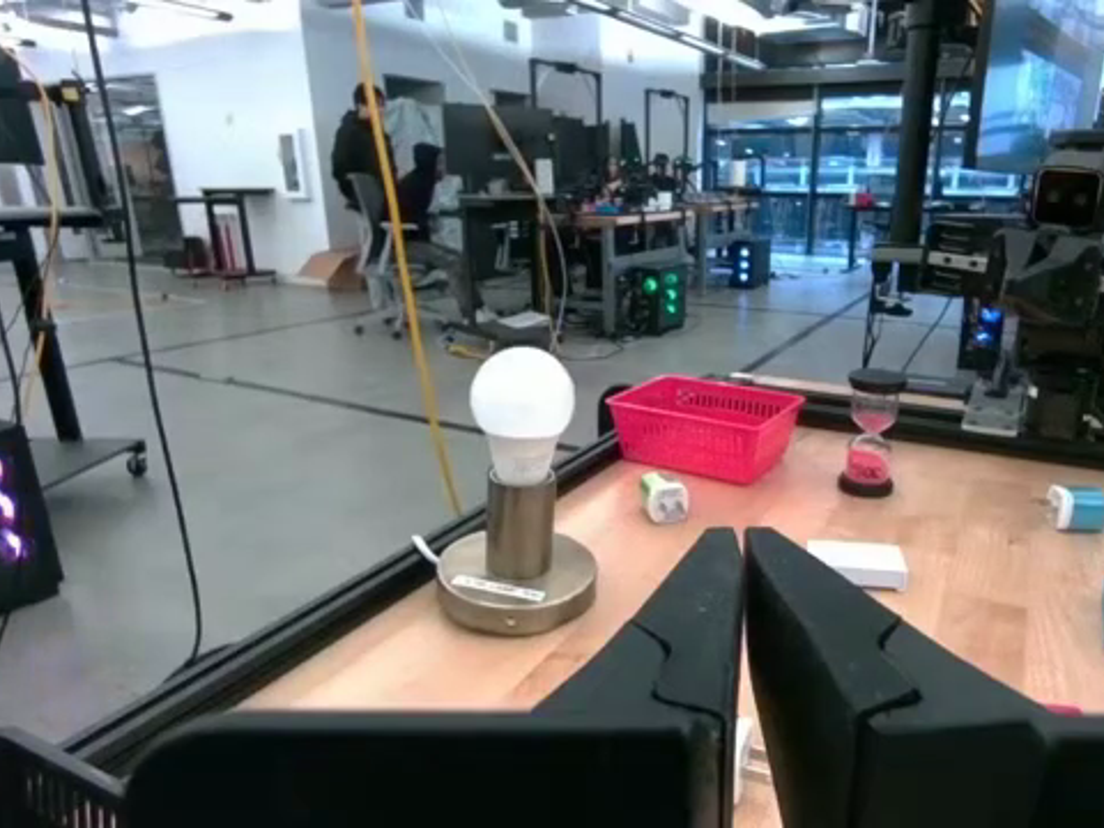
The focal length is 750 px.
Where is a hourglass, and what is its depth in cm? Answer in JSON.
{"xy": [877, 382], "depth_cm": 59.5}
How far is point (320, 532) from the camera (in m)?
2.31
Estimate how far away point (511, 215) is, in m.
4.29
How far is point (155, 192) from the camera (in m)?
5.76
